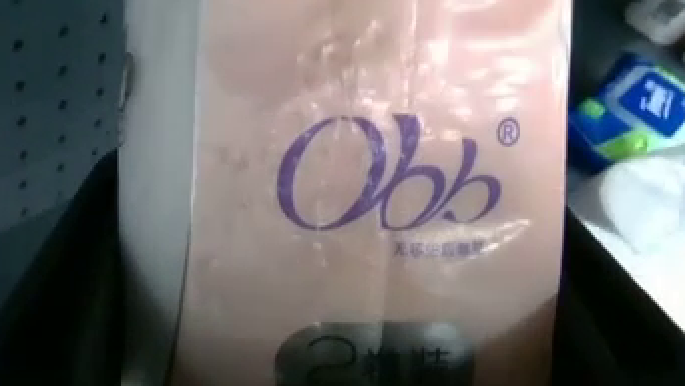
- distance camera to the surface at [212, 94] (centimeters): 8.6
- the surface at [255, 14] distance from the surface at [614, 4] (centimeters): 91.4
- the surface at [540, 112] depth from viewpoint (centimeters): 9.5
